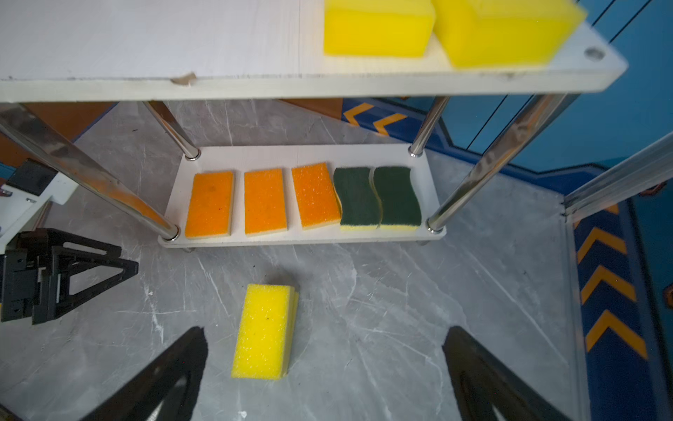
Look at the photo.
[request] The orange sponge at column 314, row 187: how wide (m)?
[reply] 0.07 m.
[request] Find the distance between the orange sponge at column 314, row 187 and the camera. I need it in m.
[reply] 0.43 m.
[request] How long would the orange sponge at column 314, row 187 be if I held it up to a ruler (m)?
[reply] 0.11 m.
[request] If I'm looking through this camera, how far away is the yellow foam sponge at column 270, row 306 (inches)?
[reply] 14 in.
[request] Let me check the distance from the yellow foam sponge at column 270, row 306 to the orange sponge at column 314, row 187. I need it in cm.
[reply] 20 cm.
